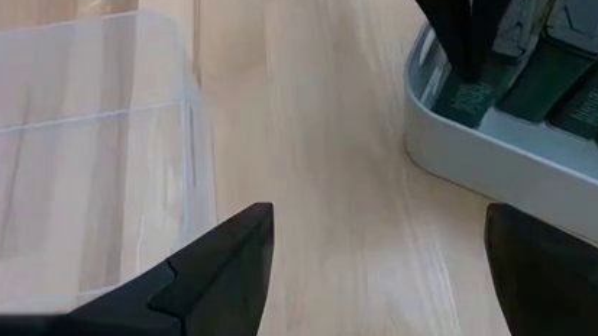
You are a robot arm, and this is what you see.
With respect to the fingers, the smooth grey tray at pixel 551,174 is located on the right.
